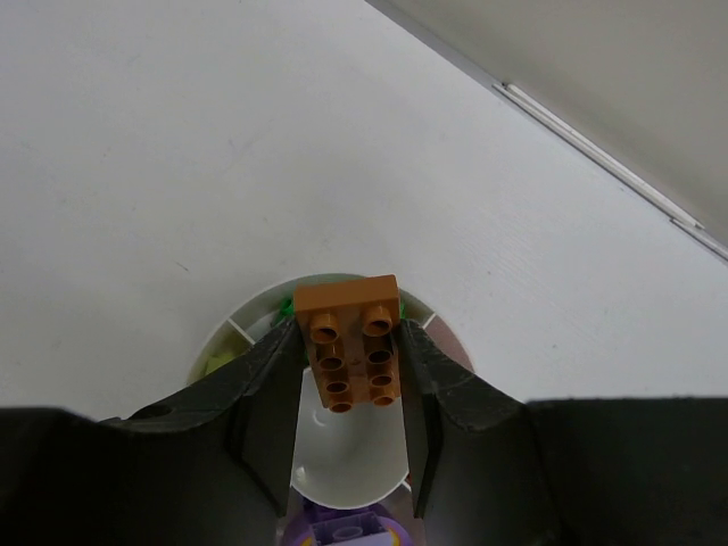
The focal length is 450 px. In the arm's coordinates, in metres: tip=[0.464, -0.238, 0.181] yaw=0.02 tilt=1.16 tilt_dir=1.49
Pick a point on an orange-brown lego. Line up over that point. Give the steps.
Orange-brown lego: pixel (347, 319)
Spot straight below the gripper: (349, 327)
Gap right in the picture ~ -0.003 m
Gap up in the picture ~ 0.001 m
Picture right, in the arm's axes = (cos(yaw), sin(yaw)) = (cos(0.02), sin(0.02)) = (1.000, 0.020)
Picture up, in the arm's axes = (-sin(yaw), cos(yaw)) = (-0.020, 1.000)
Move = gap right * picture right + gap up * picture up = -0.003 * (1.000, 0.020) + 0.001 * (-0.020, 1.000) = (-0.003, 0.001) m
New position = tip + move = (0.464, -0.238) + (-0.003, 0.001) = (0.461, -0.237) m
Distance to move = sqrt((-0.003)**2 + 0.001**2) = 0.003 m
Lined up to begin with (within 0.02 m)? 0.003 < 0.02, so yes
